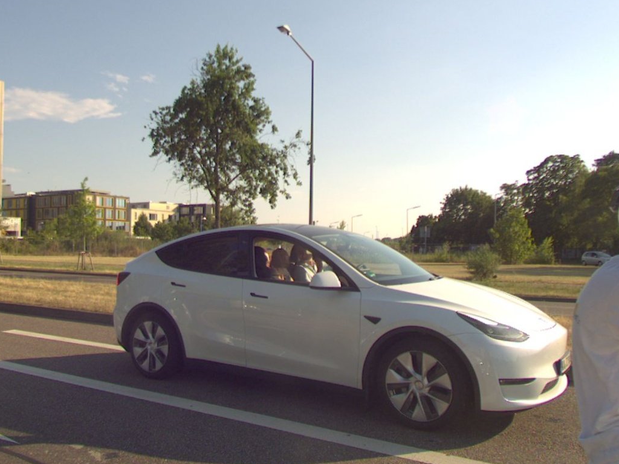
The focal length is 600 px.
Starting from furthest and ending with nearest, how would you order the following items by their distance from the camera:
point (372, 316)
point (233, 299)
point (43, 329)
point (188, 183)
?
1. point (188, 183)
2. point (43, 329)
3. point (233, 299)
4. point (372, 316)

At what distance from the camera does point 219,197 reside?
1130 inches

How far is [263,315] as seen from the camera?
544 centimetres

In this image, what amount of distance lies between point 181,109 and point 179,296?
21869 millimetres

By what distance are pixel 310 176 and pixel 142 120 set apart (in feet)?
26.8

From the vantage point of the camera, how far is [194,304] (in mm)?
5877

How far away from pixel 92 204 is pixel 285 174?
44.4 feet

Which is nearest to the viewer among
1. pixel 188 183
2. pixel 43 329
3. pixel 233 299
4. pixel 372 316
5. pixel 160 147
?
pixel 372 316

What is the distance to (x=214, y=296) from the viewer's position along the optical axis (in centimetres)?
577

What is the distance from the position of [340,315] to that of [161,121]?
2637 cm

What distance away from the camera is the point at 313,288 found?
5293 millimetres

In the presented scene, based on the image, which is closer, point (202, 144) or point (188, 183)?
point (202, 144)

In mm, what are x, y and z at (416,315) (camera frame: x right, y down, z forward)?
(797, 616, 4720)

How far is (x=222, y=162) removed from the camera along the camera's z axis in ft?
88.5

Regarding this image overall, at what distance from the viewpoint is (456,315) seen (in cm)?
463

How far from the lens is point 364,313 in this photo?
16.3 feet

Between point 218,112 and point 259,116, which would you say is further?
point 259,116

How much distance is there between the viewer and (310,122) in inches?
1034

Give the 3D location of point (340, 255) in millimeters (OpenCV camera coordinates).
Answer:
(255, 199, 5289)

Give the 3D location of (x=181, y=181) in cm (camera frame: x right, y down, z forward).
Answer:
(-671, -257, 3096)

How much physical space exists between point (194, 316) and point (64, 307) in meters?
6.45

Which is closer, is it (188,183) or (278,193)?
(278,193)

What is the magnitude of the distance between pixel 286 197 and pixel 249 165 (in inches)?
90.2
